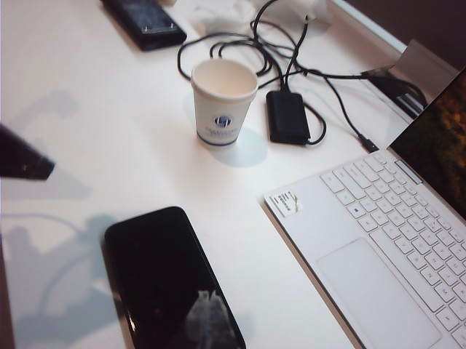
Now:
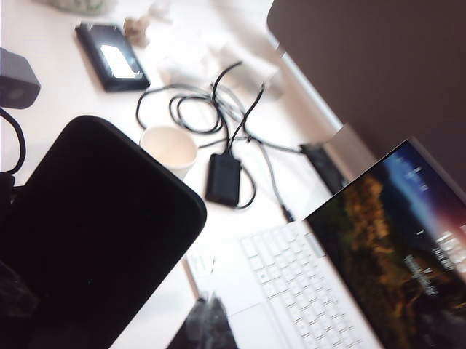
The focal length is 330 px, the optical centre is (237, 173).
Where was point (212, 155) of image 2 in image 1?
[268, 94]
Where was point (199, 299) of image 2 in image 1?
[289, 241]
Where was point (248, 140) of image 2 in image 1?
[305, 74]
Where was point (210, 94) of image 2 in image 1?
[250, 37]
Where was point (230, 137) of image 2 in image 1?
[283, 74]
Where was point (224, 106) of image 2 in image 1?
[269, 45]
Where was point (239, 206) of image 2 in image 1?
[310, 142]
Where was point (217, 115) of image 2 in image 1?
[263, 56]
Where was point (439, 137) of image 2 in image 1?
out of view
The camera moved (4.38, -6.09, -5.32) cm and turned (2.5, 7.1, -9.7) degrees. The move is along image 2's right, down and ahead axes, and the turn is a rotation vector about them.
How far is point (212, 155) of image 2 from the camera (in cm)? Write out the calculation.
In image 1: (268, 94)
Lens distortion: small
With the camera's turn undone = (268, 94) rotated by (-2.5, -7.1, 9.7) degrees = (239, 112)
Disparity in y = 112 - 155 = -43 px
Pixels from centre = 112 - 173 = -61 px
Depth = (focal length × move down - pixels from centre × move ahead) / disparity = (330 × (-6.09) - (-61) × (-5.32)) / (-43) = (-2009.7 - 324.52) / (-43) = -2334.22 / (-43) = 54.3 cm
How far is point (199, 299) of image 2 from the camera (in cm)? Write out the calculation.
In image 1: (289, 241)
Lens distortion: small
With the camera's turn undone = (289, 241) rotated by (-2.5, -7.1, 9.7) degrees = (235, 260)
Disparity in y = 260 - 299 = -39 px
Pixels from centre = 260 - 173 = 87 px
Depth = (focal length × move down - pixels from centre × move ahead) / disparity = (330 × (-6.09) - 87 × (-5.32)) / (-39) = (-2009.7 - (-462.84)) / (-39) = -1546.86 / (-39) = 39.7 cm
